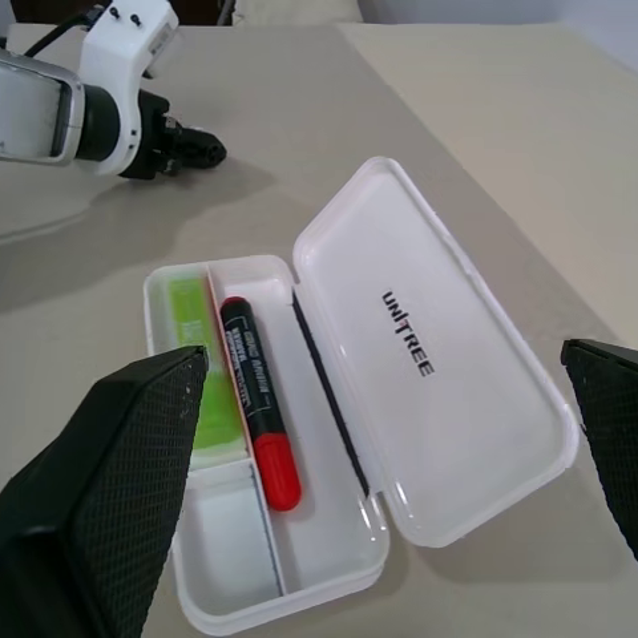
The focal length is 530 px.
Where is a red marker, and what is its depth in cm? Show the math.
Position in the image: (274, 455)
Opposite edges: (243, 408), (275, 400)
Span in the image = √((275 − 243)² + (408 − 400)²) = 33 px
Actual span ≈ 1.6 cm
Depth = focal length × actual span / span in the image = 530 × 1.6 / 33 = 25.7 cm
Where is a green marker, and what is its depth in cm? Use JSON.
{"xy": [217, 431], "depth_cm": 25.0}
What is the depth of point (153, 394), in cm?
7.6
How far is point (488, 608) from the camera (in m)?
0.219
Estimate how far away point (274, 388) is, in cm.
27.6
